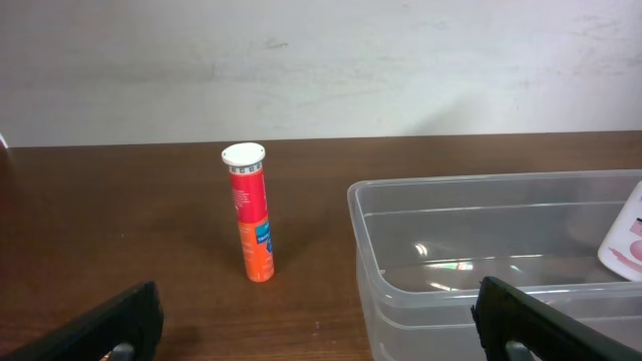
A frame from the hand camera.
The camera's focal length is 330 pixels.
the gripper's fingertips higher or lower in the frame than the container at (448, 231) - lower
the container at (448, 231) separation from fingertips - 26.2 centimeters
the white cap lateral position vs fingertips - left 6.4 centimeters
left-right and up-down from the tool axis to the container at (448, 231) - right 12.7 centimeters and down 11.5 centimeters
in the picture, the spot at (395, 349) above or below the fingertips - below
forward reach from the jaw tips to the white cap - 17.5 centimeters
